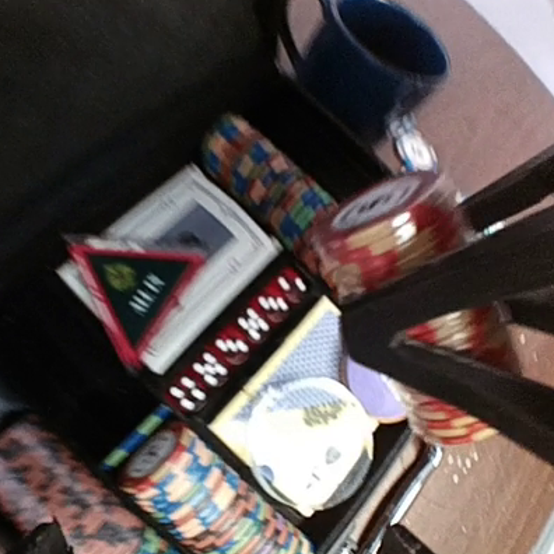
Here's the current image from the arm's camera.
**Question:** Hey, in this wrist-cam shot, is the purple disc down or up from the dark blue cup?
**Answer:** down

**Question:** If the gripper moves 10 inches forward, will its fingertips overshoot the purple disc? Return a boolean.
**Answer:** true

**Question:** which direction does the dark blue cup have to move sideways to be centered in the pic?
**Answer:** left

